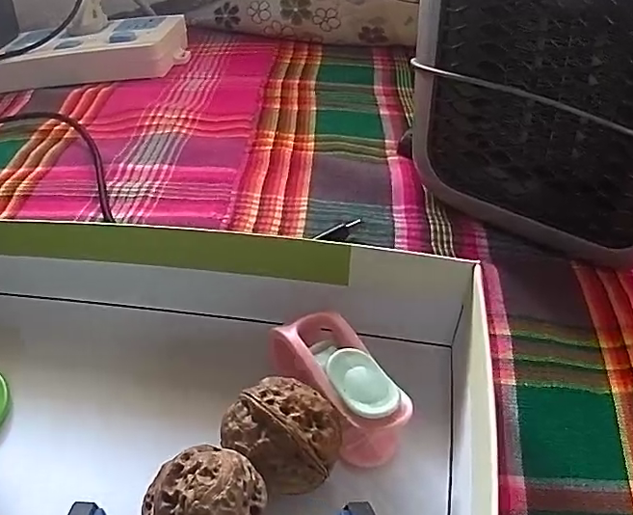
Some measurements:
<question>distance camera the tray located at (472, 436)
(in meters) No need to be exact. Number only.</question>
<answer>0.14</answer>
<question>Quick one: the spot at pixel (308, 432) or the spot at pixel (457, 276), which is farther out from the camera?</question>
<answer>spot at pixel (457, 276)</answer>
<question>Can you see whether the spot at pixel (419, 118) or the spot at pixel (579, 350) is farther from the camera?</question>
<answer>spot at pixel (419, 118)</answer>
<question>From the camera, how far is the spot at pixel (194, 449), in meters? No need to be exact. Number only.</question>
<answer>0.13</answer>
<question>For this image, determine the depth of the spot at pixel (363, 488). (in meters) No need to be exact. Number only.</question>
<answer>0.15</answer>
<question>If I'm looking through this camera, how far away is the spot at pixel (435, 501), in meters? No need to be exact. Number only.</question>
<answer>0.14</answer>
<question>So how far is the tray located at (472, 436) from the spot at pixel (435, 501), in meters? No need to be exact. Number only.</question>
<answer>0.02</answer>
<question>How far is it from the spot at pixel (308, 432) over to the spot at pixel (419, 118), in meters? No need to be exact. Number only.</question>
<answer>0.15</answer>
